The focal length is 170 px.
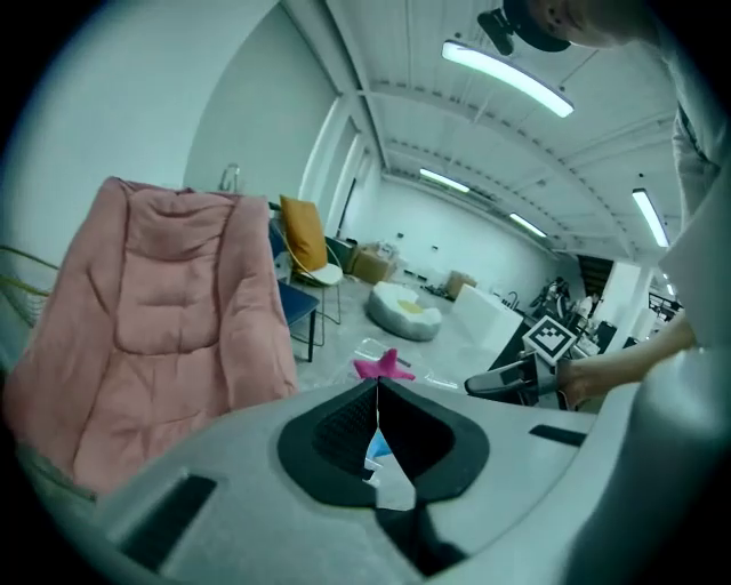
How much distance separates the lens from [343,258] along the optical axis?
203.1 centimetres

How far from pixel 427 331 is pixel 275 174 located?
7.366 ft

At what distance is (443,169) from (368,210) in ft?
7.010

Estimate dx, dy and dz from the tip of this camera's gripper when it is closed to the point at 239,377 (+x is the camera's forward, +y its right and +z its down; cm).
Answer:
(13.6, -24.5, 9.4)

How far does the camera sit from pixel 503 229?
4204 millimetres

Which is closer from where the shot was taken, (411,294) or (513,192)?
(411,294)

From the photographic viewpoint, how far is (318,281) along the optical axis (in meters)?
1.061

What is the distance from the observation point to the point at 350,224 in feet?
12.203

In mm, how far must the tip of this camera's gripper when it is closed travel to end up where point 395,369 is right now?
825

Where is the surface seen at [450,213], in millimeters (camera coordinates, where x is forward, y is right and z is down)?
(4425, 2240, -2343)

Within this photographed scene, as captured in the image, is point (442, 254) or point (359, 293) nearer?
point (359, 293)

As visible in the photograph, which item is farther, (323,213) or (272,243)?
(323,213)

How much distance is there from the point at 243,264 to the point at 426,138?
147.18 inches

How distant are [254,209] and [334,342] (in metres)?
1.035

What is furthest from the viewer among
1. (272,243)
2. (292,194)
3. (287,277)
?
(292,194)

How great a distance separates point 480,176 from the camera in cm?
290.2

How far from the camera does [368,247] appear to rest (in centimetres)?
322.1

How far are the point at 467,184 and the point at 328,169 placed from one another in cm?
337.1

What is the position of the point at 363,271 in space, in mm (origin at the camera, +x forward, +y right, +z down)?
(2934, -142, -404)

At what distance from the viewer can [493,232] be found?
169.06 inches

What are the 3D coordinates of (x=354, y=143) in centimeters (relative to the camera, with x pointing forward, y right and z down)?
(247.6, -31.0, -269.0)

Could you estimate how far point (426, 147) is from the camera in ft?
9.169

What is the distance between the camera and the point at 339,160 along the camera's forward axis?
2354mm

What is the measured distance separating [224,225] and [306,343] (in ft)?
2.993

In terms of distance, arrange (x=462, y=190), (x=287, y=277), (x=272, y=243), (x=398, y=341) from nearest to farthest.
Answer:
1. (x=272, y=243)
2. (x=287, y=277)
3. (x=398, y=341)
4. (x=462, y=190)

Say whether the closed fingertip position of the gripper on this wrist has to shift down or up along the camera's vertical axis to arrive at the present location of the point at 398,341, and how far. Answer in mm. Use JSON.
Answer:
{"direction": "down", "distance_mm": 385}

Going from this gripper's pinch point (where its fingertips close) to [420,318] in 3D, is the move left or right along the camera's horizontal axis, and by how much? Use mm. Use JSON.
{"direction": "right", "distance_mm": 499}
